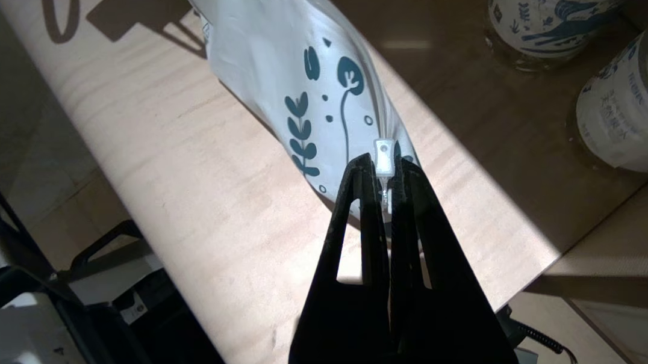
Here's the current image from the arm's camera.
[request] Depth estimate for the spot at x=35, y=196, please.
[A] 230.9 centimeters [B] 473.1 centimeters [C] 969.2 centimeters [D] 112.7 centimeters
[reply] D
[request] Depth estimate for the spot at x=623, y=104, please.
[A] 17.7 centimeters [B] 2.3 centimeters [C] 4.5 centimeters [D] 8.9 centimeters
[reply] A
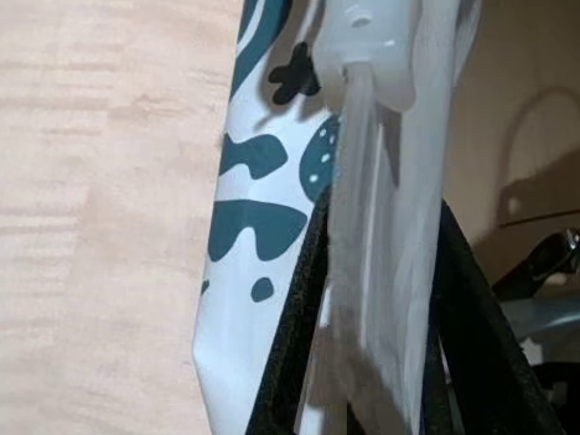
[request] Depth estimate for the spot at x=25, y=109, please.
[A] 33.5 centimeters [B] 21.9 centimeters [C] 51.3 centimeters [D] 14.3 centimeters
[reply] A
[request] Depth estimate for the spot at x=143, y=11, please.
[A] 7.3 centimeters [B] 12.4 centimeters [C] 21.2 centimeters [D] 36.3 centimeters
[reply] D
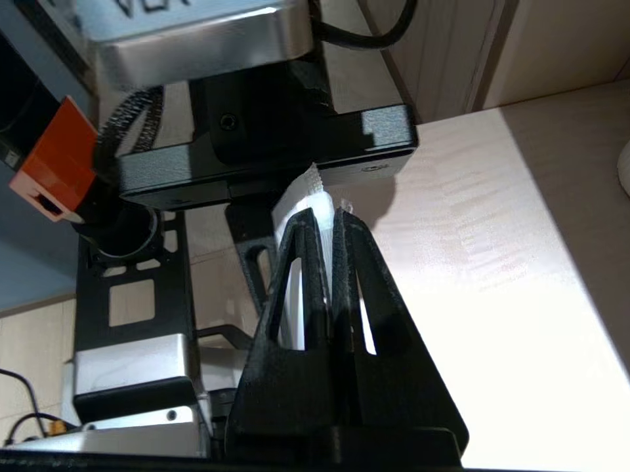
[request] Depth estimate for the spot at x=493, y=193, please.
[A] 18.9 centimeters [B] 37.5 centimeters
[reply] B
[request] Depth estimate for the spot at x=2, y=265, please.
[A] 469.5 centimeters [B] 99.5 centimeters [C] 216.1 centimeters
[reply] B
